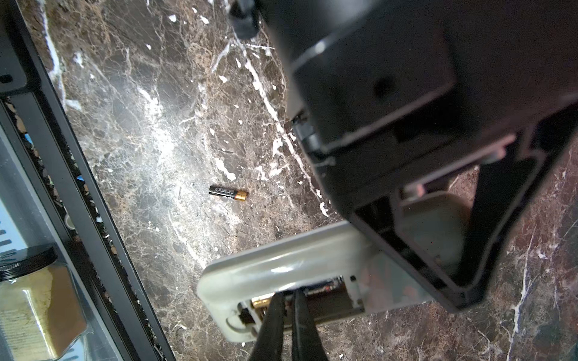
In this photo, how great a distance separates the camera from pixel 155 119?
0.726 ft

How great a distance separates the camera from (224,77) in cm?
22.3

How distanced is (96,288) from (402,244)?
33.9 centimetres

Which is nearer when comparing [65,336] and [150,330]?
[65,336]

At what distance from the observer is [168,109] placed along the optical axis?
221 millimetres

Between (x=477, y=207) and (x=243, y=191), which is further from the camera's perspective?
(x=243, y=191)

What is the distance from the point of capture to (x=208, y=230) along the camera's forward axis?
25.3 cm

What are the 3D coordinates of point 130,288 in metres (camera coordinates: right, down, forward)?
(-0.199, 0.120, 0.257)

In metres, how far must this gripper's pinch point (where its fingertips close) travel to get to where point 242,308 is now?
0.022

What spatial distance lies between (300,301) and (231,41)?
24.2cm

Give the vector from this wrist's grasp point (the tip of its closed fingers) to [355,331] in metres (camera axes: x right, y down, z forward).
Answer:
(0.109, 0.162, 0.225)

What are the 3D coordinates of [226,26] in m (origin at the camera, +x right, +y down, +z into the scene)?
(-0.064, -0.160, 0.214)

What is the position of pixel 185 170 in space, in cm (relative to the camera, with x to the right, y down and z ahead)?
(-11.8, -1.9, 23.6)

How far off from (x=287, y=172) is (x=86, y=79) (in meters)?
0.226

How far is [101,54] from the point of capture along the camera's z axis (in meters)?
0.203

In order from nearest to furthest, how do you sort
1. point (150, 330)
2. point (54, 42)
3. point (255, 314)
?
1. point (255, 314)
2. point (54, 42)
3. point (150, 330)

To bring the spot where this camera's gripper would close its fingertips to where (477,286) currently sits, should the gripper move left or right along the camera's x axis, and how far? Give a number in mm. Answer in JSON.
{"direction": "right", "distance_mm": 78}

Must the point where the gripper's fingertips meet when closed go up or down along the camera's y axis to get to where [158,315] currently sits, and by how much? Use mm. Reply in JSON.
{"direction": "down", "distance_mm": 107}

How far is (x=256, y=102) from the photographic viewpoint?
0.233 meters

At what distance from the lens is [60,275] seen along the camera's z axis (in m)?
0.215

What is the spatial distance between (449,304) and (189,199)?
24.5cm

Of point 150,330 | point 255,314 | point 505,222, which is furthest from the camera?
point 150,330

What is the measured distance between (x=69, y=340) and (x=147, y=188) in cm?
17.2

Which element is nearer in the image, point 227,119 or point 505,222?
point 505,222

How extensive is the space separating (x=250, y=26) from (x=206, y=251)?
247mm

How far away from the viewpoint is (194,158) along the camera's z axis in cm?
23.5

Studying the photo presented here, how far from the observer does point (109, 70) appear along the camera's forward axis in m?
0.206
